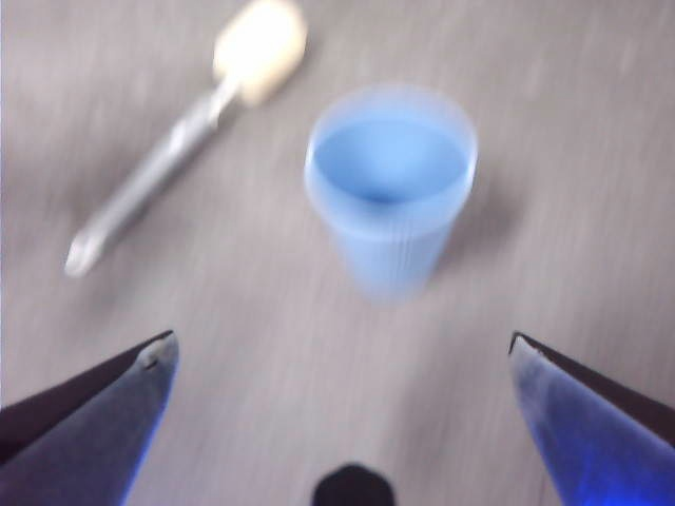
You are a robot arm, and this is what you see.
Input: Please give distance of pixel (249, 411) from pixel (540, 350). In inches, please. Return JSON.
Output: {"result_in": 9}
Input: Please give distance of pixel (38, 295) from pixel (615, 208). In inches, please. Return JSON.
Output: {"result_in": 16}
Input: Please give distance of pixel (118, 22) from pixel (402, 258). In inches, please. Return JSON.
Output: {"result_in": 18}
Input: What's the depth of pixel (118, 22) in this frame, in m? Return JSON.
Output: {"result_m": 0.50}
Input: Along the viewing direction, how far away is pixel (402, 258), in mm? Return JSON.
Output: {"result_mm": 232}
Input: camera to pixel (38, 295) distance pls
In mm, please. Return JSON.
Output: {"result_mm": 331}
